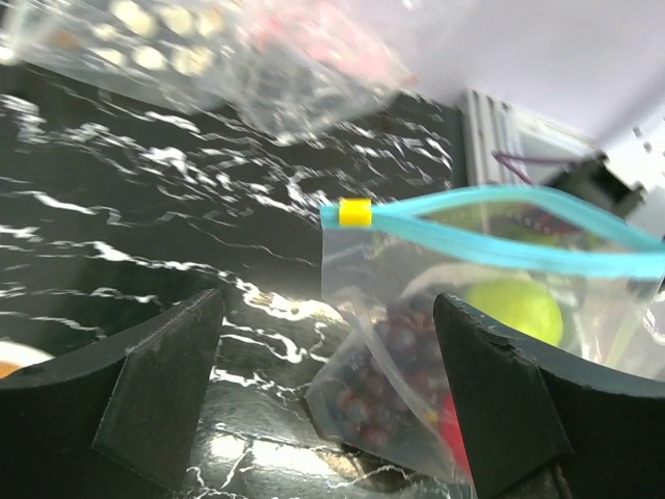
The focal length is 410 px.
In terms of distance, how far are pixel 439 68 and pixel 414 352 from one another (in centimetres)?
52.6

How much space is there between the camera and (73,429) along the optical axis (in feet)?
0.22

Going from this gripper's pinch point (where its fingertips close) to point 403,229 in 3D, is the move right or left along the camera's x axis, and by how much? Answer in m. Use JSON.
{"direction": "right", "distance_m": 0.033}

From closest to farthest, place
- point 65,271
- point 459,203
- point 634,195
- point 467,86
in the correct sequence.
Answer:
1. point 459,203
2. point 65,271
3. point 634,195
4. point 467,86

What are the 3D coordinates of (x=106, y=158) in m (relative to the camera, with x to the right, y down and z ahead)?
(-0.228, -0.095, 0.402)

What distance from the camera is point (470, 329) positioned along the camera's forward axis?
0.12m

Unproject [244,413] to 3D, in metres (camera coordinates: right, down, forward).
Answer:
(-0.073, 0.130, 0.329)

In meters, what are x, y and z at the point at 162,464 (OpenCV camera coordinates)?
(-0.044, 0.054, 0.102)

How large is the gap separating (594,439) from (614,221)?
0.18 meters

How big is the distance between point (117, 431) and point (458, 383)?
96 mm

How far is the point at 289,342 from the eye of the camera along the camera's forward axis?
37.0 centimetres

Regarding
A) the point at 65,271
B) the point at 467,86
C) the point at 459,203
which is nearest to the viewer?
the point at 459,203

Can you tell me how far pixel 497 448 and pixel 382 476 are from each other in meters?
0.28

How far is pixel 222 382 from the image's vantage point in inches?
13.19

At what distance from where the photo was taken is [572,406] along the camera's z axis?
0.220 feet

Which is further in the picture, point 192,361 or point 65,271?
point 65,271

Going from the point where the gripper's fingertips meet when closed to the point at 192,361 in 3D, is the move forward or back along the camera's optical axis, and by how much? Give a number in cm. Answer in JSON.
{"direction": "back", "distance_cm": 2.7}

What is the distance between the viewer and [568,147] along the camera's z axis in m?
0.70

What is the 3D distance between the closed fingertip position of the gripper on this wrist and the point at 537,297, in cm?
18.4

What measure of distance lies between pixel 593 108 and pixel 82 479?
835 millimetres

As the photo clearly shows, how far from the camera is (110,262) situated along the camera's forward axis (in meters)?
0.35

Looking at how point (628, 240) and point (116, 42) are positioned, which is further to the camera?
point (116, 42)

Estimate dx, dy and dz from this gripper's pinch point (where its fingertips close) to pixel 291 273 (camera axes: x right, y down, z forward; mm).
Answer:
(-41, 1, 256)

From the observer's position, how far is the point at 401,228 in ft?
0.60

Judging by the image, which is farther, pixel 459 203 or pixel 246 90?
pixel 246 90

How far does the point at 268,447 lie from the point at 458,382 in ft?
0.80

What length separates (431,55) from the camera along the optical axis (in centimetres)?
62.6
